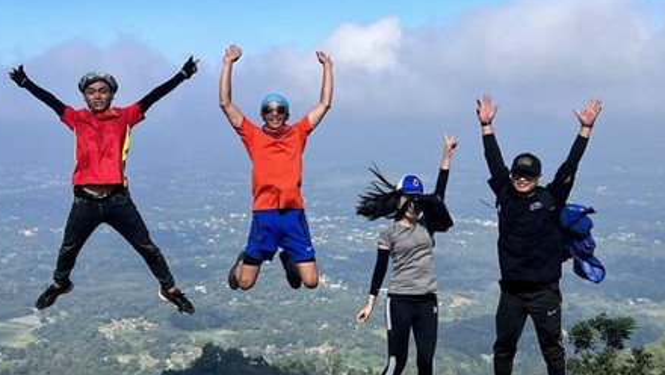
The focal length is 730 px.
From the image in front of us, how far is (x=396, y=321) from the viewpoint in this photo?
21.3ft

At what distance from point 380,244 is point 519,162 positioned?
1407 millimetres

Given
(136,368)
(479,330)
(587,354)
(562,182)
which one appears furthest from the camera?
(479,330)

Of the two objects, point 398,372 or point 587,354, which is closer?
point 398,372

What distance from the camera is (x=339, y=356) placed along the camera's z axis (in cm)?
5879

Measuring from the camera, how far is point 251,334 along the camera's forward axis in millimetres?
75391

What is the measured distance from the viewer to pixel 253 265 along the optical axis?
7.49 metres

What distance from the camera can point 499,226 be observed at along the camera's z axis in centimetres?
633

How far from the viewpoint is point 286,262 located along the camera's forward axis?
7.58 meters

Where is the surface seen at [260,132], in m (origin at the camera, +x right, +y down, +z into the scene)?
(-0.71, -0.55, 7.30)

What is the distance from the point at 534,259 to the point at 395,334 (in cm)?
139

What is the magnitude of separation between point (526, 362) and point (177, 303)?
194 ft

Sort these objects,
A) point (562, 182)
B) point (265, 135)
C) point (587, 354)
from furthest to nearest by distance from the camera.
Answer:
point (587, 354), point (265, 135), point (562, 182)

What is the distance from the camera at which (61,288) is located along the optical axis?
7.92 metres

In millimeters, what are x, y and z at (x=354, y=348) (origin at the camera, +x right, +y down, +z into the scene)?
(2018, 14589, 66862)

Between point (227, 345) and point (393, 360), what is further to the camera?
point (227, 345)

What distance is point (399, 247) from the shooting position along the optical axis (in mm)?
6471

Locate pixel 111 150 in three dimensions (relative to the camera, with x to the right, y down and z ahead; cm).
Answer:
(-218, -37, 733)

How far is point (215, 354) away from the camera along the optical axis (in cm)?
2918

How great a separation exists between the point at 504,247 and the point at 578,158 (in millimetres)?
995

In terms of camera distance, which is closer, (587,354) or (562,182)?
(562,182)

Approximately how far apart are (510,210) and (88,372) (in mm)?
56238

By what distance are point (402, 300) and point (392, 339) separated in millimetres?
380
